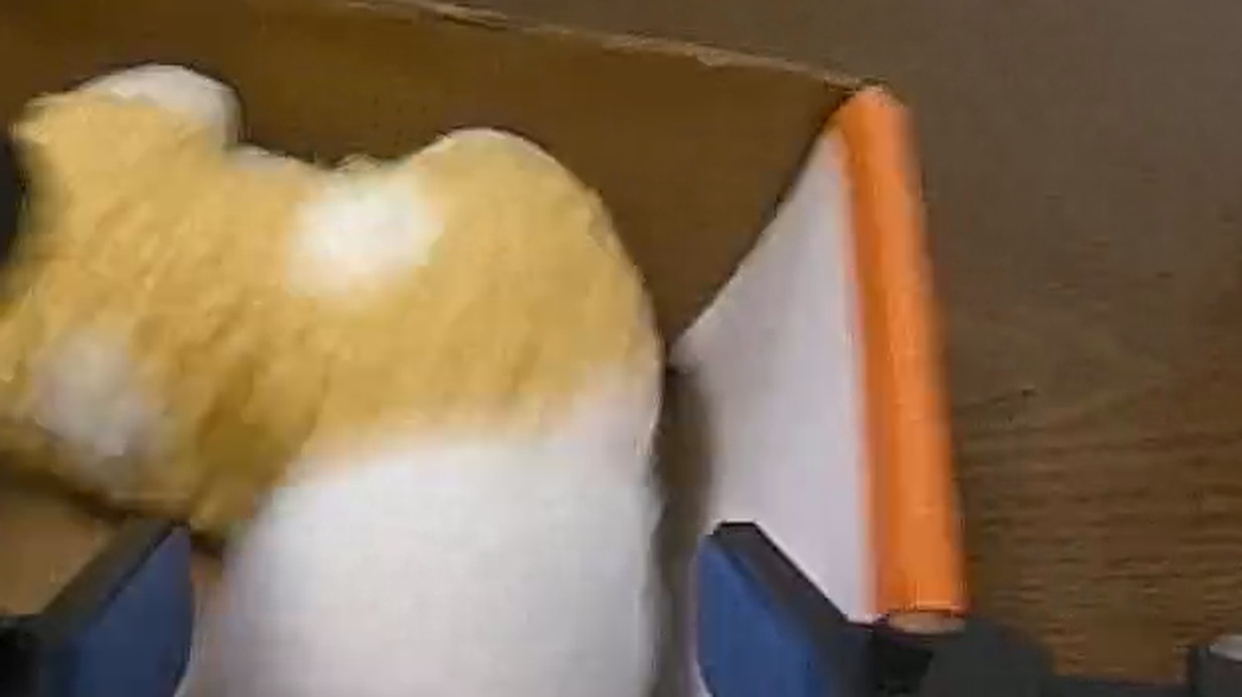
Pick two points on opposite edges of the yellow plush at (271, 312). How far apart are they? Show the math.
True span ≈ 5.0 cm
Opposite edges: (227, 536), (301, 163)
Apparent span = sqrt((301 - 227)^2 + (536 - 163)^2) = 380 px
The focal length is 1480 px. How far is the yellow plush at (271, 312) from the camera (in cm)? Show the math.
Depth = focal length * true span / apparent span = 1480 * 5.0 / 380 = 19.5 cm
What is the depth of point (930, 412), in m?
0.160
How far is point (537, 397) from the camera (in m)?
0.175
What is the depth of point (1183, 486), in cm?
24.4
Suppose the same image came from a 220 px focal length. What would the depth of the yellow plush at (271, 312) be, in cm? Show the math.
Depth = focal length * true span / apparent span = 220 * 5.0 / 380 = 2.9 cm
